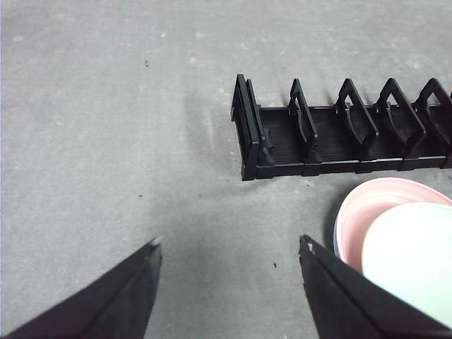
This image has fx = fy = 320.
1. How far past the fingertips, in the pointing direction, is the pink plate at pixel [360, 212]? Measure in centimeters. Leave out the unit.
26.2
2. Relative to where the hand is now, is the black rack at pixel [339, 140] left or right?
right
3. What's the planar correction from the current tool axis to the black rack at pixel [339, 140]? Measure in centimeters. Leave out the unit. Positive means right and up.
15.5, -5.2
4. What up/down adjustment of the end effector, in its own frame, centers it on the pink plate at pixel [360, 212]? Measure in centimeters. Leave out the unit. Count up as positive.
-12.4
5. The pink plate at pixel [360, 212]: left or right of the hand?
right
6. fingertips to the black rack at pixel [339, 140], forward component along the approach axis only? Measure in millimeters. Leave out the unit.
345
